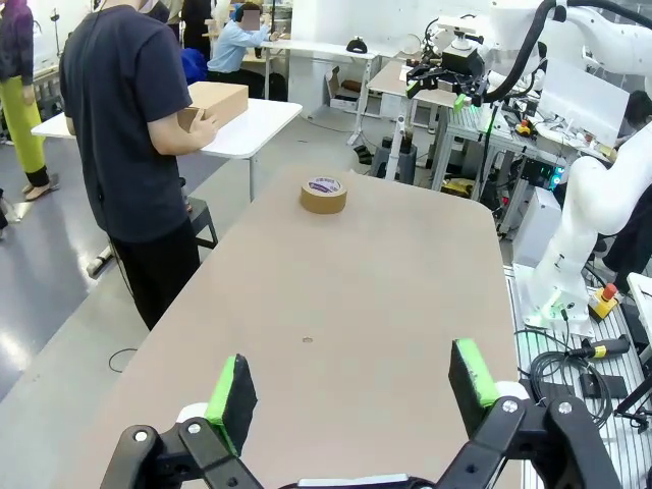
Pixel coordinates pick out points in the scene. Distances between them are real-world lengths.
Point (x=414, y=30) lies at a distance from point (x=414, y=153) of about three hundred seventeen centimetres.
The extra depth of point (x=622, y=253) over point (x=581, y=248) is one hundred thirty-three centimetres.
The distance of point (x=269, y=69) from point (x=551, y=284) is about three hundred eighty-one centimetres.
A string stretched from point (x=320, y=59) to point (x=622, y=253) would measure three hundred forty-five centimetres.
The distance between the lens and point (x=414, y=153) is two hundred sixty-three centimetres.
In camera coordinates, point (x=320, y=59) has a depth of three hundred sixty-seven centimetres.
